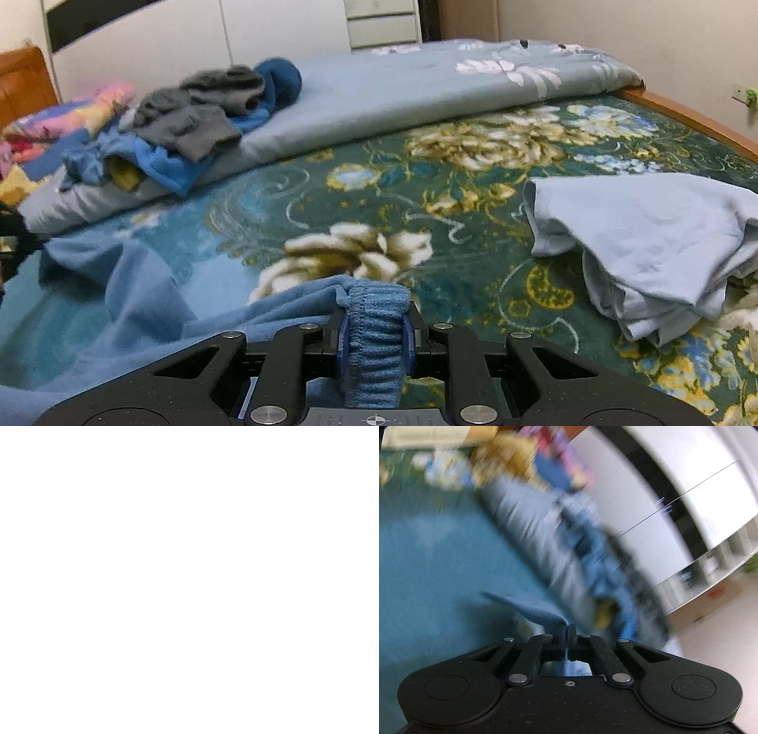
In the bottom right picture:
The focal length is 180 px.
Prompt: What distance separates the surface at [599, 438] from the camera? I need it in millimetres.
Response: 1239 mm.

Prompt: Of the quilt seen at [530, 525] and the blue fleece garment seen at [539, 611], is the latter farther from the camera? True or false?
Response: False.

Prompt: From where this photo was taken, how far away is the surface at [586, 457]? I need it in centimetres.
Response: 134.7 cm.

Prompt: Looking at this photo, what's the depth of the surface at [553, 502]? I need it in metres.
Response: 0.462 m.

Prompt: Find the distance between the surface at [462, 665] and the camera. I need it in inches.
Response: 2.3 in.

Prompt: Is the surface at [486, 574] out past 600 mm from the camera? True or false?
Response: False.

